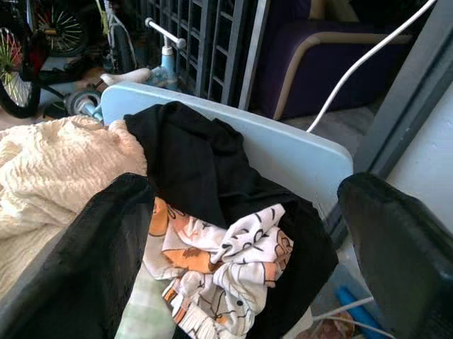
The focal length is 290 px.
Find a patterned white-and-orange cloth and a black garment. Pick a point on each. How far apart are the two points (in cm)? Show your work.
Patterned white-and-orange cloth: at (222, 270), depth ≈ 23.0 cm
Black garment: at (202, 173), depth ≈ 29.3 cm
Gap in the image plane ≈ 7.9 cm
Depth gap = 29.3 − 23.0 = 6.3 cm
Distance = √(gap in the image plane² + depth gap²) = √(7.9² + 6.3²) = 10.1 cm
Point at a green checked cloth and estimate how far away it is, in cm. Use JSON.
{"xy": [146, 319], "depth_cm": 23.1}
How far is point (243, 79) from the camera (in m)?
1.277
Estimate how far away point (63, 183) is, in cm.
24.4
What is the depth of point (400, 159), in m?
0.685
